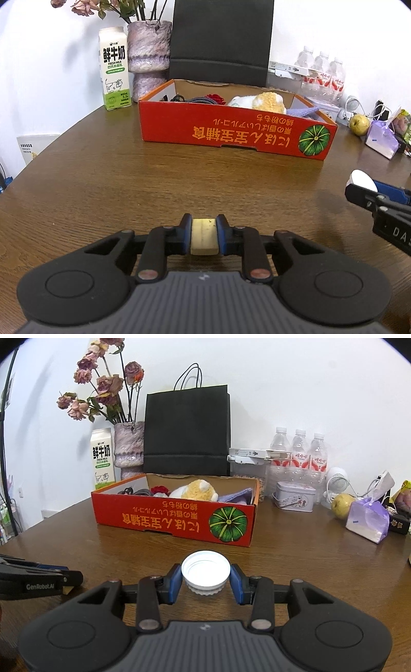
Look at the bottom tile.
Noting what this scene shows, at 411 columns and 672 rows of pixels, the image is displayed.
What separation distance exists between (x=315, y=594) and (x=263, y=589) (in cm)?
2.6

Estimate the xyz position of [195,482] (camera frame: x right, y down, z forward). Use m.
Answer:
(-0.021, -0.076, 0.349)

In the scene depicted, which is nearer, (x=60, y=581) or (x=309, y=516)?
(x=60, y=581)

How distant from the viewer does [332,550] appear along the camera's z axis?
0.920ft

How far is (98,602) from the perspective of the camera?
7.3 centimetres

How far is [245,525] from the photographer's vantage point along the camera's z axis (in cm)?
27.9

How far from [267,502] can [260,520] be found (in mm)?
142

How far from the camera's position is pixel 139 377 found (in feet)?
1.125

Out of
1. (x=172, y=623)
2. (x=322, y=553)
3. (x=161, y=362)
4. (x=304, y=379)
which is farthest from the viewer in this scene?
(x=161, y=362)

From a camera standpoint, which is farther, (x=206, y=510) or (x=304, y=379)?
(x=304, y=379)

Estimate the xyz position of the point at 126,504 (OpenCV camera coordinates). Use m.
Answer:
(-0.141, -0.035, 0.321)

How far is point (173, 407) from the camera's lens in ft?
1.504

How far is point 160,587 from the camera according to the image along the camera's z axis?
0.320ft

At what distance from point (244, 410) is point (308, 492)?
0.317 m

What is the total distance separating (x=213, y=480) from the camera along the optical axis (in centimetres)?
49.2

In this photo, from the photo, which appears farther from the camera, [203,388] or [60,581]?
[203,388]

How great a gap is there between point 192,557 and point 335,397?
663 millimetres

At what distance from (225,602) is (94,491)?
1.098 ft

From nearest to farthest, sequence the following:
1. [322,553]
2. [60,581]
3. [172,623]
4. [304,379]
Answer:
[172,623]
[60,581]
[322,553]
[304,379]

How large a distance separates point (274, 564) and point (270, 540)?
0.072 metres

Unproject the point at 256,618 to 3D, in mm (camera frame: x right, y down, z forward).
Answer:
(18, 34, 61)

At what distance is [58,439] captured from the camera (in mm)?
705

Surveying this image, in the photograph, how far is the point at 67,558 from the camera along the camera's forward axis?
246 millimetres
